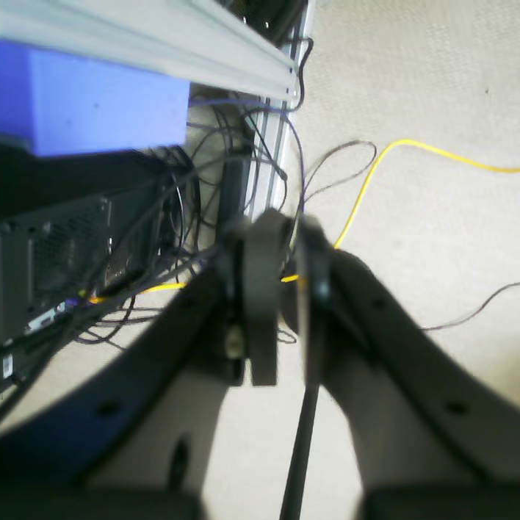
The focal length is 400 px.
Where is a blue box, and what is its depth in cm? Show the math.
Pixel: (65, 103)
Edges: (15, 144), (35, 47)
Size in pixels = √((35 − 15)² + (144 − 47)²) = 99 px
Actual size ≈ 3.6 cm
Distance = focal length × actual size ÷ size in pixels = 400 × 3.6 ÷ 99 = 14.5 cm
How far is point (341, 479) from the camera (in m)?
1.02
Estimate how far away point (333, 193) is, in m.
0.81
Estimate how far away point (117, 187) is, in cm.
61.3
